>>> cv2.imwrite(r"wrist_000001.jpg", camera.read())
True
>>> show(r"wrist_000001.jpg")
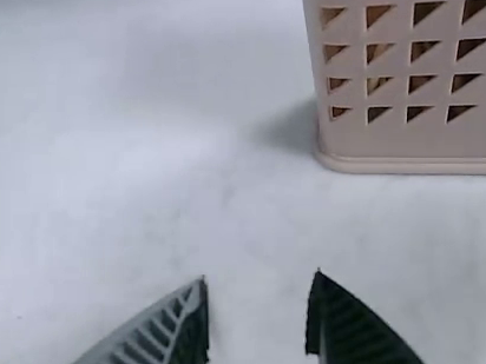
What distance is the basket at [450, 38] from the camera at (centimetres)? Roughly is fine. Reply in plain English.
16 cm, roughly.
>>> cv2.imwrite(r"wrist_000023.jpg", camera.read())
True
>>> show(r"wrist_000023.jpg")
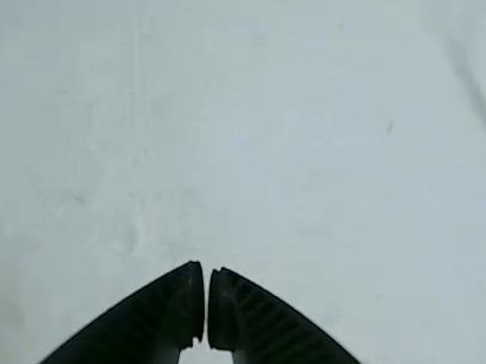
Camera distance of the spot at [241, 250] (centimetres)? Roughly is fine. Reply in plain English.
28 cm or so.
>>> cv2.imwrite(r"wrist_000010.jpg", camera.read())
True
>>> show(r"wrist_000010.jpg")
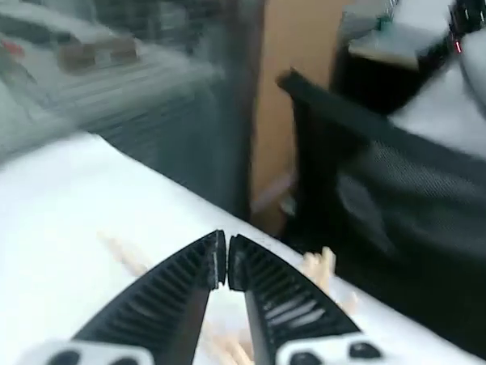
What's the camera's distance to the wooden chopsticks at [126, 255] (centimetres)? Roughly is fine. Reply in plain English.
Estimated at 46 cm.
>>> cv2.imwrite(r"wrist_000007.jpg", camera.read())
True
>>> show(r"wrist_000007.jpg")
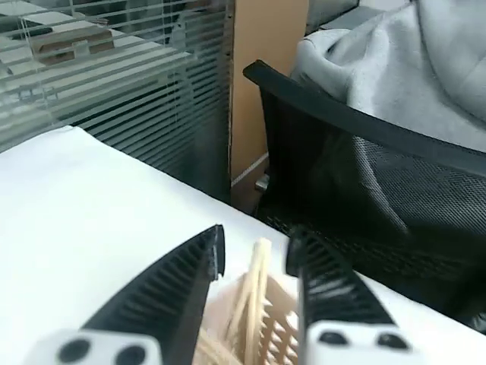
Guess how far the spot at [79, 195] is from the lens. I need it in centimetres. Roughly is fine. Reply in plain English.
52 cm, roughly.
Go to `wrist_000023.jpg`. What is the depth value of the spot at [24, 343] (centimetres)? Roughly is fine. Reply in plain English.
That's 25 cm.
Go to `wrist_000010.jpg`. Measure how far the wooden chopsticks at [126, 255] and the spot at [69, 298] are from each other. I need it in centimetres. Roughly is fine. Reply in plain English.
About 8 cm.
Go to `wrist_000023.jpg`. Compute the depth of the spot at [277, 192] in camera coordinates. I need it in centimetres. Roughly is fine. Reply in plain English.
Its depth is about 30 cm.
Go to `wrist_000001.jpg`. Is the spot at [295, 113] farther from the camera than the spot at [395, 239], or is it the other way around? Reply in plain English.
That's the spot at [295, 113].
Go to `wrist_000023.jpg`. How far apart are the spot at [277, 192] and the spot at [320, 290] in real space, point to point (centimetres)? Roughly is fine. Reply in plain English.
It's about 6 cm.
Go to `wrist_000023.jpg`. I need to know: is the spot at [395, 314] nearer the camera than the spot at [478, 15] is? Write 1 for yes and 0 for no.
1
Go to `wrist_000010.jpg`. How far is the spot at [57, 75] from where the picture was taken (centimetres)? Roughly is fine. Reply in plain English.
About 62 cm.
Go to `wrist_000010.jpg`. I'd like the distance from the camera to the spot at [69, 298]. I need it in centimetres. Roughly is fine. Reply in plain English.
It's roughly 41 cm from the lens.
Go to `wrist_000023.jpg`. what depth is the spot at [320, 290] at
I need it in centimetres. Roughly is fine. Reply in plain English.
It's 28 cm away.
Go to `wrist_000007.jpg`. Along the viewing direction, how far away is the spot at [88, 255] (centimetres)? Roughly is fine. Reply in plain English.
Roughly 45 cm.
